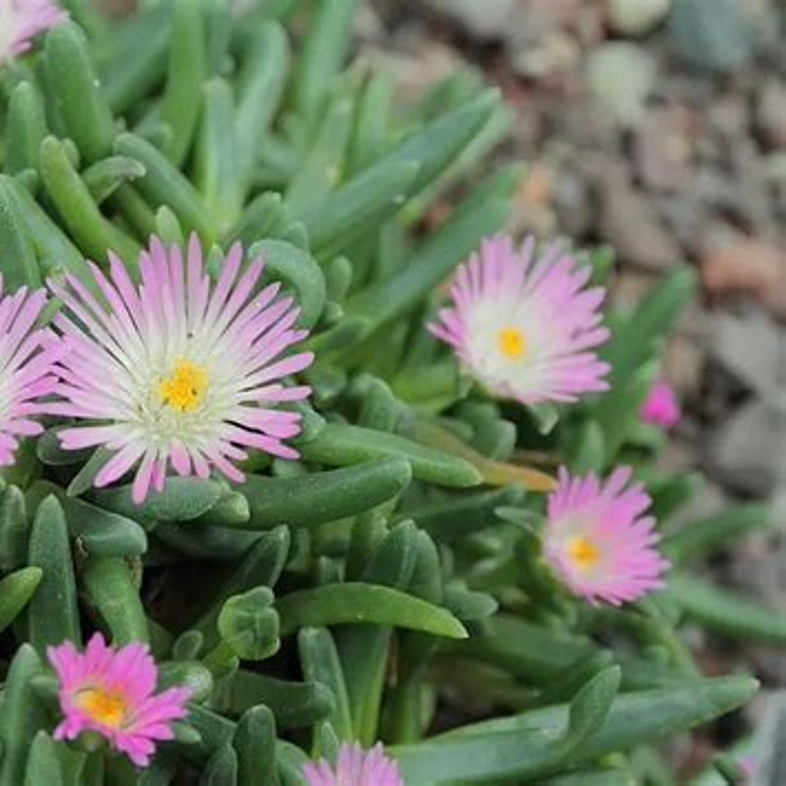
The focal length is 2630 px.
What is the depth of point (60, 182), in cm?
44.4
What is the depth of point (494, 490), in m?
0.468
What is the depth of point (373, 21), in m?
0.661
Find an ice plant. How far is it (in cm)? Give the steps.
Location: (178, 366)
Endpoints: (58, 370), (311, 359)
Span in the image = √((311 - 58)² + (370 - 359)²) = 253 px
Actual span ≈ 3.9 cm
Distance from the camera = focal length × actual span / span in the image = 2630 × 3.9 / 253 = 40.5 cm
